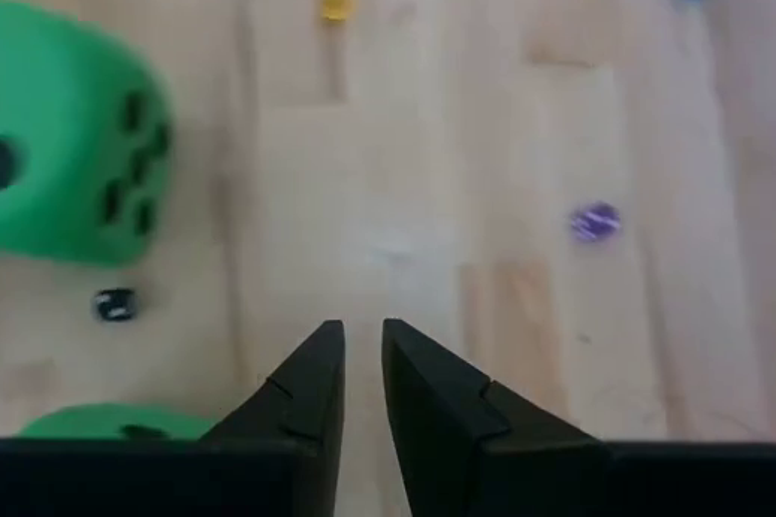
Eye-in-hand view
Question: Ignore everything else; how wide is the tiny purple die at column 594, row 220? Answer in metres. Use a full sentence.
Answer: To fit around the tiny purple die at column 594, row 220, the fingers should spread 0.021m.

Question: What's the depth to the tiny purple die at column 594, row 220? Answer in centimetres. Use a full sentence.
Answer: The tiny purple die at column 594, row 220 has a depth from the camera of 21.9cm.

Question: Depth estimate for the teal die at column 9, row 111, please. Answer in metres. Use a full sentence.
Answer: The distance between the lens and the teal die at column 9, row 111 is 0.140m.

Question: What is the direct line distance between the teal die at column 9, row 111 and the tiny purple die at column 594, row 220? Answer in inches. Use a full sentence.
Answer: The distance separating the teal die at column 9, row 111 and the tiny purple die at column 594, row 220 is roughly 9.1in.

